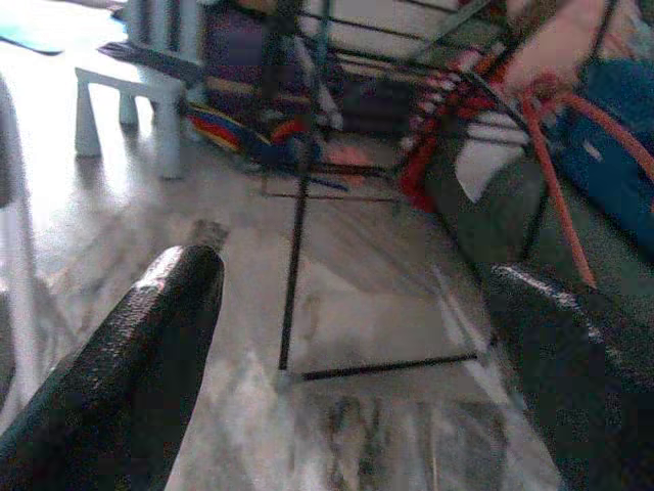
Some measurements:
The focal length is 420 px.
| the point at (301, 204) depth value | 73.3 cm. |
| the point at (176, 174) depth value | 120.9 cm. |
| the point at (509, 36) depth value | 102.4 cm. |
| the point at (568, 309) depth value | 7.5 cm. |
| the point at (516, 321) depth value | 9.0 cm. |
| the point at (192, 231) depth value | 110.8 cm. |
